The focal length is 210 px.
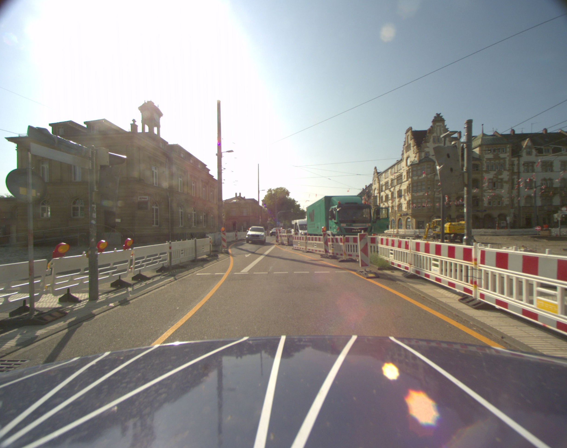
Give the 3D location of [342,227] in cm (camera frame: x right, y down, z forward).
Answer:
(333, 20, 1194)

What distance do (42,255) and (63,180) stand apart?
1124 cm

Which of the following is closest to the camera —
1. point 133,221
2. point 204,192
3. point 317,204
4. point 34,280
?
point 34,280

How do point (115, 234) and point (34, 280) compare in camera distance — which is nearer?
point (34, 280)

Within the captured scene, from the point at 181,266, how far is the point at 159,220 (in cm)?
1686

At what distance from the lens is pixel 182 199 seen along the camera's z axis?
2660 centimetres

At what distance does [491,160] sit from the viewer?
42457 millimetres

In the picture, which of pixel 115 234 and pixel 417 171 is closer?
pixel 115 234

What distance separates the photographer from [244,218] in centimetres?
6773

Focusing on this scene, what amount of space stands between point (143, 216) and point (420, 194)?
49.7m

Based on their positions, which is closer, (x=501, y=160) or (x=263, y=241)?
(x=263, y=241)

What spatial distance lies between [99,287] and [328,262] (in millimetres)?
8477

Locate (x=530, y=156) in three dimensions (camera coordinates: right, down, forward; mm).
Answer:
(50654, -13707, 43694)

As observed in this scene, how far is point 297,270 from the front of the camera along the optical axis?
27.0ft

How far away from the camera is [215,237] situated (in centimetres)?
1966

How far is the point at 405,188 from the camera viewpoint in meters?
51.2

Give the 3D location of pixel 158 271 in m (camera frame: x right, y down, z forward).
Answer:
(-4.51, 1.70, 7.51)

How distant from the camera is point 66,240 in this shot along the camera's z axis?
1846cm

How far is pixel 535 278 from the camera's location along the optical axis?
8.93ft

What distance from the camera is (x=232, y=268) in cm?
910

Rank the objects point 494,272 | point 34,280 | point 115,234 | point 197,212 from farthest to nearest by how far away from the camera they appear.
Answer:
point 197,212, point 115,234, point 34,280, point 494,272

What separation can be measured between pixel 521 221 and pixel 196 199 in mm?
63169

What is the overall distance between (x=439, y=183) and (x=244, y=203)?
216ft
